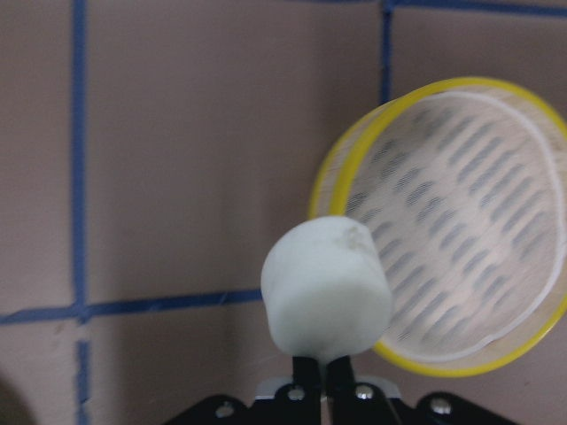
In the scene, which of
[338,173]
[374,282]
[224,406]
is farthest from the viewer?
[338,173]

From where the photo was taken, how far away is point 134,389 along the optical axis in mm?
334

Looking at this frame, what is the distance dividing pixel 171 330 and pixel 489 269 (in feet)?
0.834

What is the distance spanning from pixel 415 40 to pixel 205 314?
0.291 meters

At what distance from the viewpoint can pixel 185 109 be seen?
0.328 m

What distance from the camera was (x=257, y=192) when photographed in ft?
1.115

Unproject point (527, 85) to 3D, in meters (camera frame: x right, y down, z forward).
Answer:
(0.217, -0.116, 0.368)

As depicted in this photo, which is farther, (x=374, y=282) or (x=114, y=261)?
(x=114, y=261)

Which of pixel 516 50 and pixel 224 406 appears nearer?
pixel 224 406

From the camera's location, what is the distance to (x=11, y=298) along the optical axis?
0.318m

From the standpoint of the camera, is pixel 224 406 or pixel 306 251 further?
pixel 306 251

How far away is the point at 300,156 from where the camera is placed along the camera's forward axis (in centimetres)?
34.2

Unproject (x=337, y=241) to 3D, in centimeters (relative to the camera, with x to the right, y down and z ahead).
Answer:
(1.9, 1.0, 15.3)

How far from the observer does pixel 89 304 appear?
0.326m

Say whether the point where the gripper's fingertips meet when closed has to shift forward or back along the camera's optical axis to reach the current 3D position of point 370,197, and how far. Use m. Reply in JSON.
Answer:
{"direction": "forward", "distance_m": 0.142}

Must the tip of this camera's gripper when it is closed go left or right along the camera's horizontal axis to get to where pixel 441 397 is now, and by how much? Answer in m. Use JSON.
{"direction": "right", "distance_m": 0.028}

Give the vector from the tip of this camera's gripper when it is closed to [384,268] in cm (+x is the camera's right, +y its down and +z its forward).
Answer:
(6.2, -1.7, 14.7)

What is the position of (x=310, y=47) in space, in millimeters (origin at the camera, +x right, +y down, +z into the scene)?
(20, -137, 337)

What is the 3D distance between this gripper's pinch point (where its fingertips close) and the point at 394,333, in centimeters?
16.3

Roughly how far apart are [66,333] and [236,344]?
0.441ft

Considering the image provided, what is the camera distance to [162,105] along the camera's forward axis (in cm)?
32.5

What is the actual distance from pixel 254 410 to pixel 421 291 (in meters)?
0.225

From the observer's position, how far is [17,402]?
0.318 meters

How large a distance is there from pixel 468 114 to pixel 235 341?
25.4 cm

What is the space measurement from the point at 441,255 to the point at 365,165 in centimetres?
9.1

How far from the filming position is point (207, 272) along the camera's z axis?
33.8cm

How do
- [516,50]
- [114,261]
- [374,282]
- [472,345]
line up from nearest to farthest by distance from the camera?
[374,282] < [472,345] < [114,261] < [516,50]
